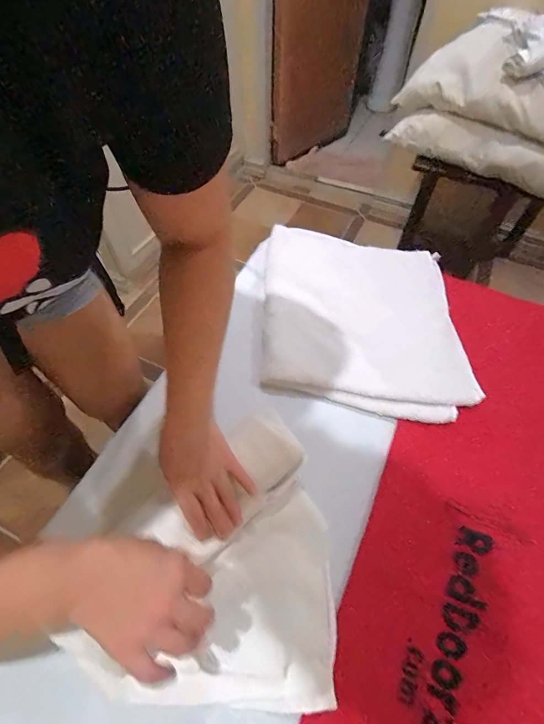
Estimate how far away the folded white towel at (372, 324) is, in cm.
64.8
